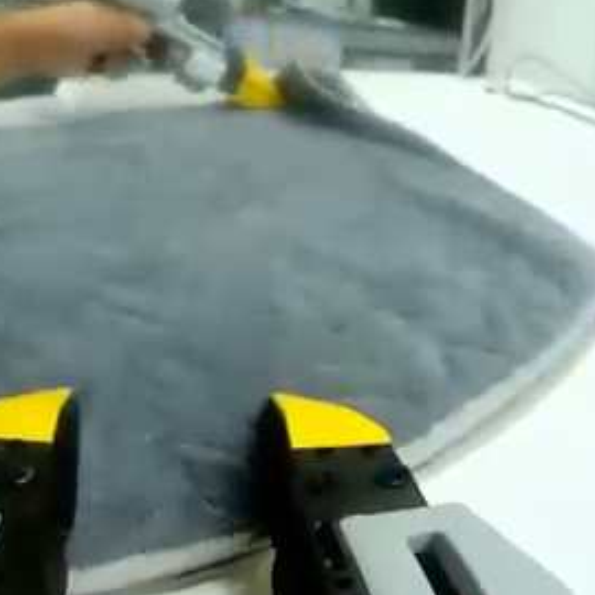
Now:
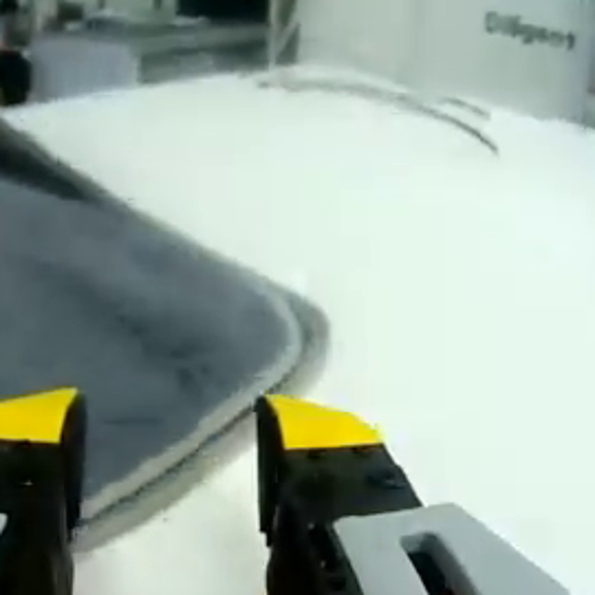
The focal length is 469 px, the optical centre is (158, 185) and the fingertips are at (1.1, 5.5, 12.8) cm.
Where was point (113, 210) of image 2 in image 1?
[446, 162]
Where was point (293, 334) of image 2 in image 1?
out of view
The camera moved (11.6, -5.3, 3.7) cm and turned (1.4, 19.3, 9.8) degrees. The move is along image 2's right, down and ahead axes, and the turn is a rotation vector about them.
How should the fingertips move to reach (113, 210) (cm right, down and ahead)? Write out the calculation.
In image 1: (446, 162)
Lens distortion: too large to triangulate
Depth ~ 29.5 cm
Right of the camera = (x - centre x) * depth / focal length = (113 - 158) * 29.5 / 469 = -2.8 cm
Down from the camera = (y - centre y) * depth / focal length = (210 - 185) * 29.5 / 469 = 1.6 cm
From the fingertips = (right, down, depth) - fingertips = (-2.8, 1.6, 29.5) - (1.1, 5.5, 12.8) = (-3.9, -3.9, 16.7) cm
Between the fingers? no
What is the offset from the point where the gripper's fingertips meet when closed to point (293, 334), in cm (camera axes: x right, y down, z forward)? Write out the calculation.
In image 1: out of view, so can't triangulate
Depth ~ 18.9 cm
Right of the camera ~ 5.8 cm
Down from the camera ~ 6.4 cm
From the fingertips = (right, down, depth) - fingertips = (5.8, 6.4, 18.9) - (1.1, 5.5, 12.8) = (4.7, 0.9, 6.1) cm
Between the fingers? no
